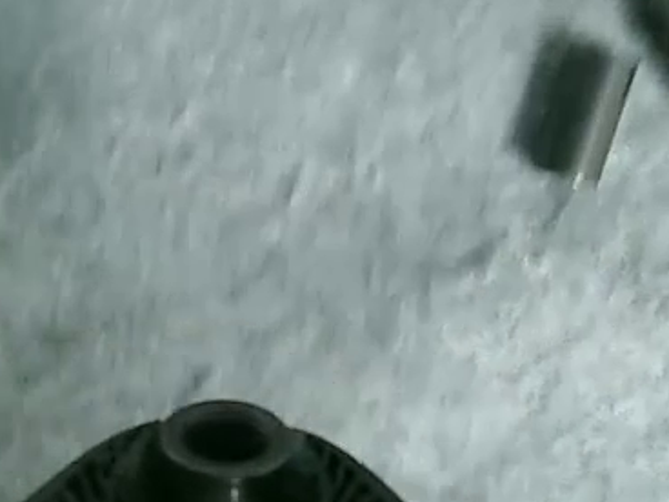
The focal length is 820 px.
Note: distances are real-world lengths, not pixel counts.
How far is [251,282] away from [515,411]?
8.7 cm

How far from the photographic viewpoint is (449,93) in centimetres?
23.3

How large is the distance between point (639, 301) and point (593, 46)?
2.86 inches

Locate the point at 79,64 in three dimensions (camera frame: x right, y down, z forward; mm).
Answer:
(-72, -53, 231)

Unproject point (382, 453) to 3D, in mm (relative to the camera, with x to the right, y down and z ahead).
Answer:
(15, 62, 248)

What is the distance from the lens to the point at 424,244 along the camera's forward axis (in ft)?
0.783

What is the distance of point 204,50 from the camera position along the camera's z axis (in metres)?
0.230

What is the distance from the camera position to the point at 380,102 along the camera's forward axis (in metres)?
0.233

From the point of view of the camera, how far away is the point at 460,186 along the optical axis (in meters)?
0.237

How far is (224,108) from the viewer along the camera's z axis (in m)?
0.233

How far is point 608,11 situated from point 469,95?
41 millimetres

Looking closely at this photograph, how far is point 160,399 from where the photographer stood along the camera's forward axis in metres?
0.245

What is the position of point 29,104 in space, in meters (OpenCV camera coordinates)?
(-0.087, -0.042, 0.232)

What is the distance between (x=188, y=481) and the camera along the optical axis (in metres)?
0.099

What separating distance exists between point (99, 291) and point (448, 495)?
0.123 m

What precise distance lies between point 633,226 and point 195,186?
0.124 metres

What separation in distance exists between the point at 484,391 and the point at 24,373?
139mm

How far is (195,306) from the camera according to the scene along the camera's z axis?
24.1 cm
